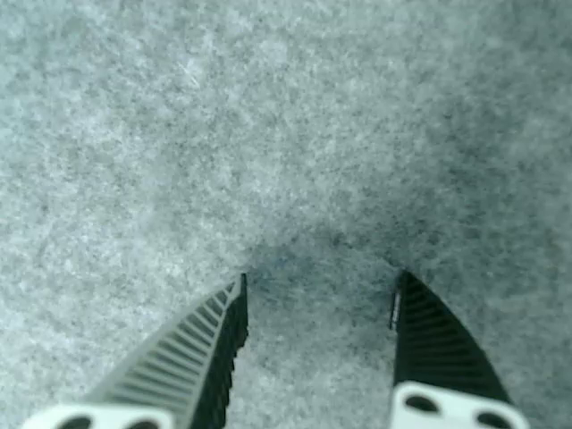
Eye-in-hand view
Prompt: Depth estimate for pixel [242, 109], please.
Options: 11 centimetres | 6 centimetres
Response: 11 centimetres

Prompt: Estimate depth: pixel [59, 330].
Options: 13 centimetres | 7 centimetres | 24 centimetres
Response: 13 centimetres

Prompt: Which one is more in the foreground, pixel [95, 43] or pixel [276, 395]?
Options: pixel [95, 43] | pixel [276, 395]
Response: pixel [95, 43]

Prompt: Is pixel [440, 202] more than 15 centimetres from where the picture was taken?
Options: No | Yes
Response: No

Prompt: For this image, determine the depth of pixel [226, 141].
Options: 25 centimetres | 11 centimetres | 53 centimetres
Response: 11 centimetres

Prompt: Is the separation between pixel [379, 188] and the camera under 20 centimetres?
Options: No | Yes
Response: Yes

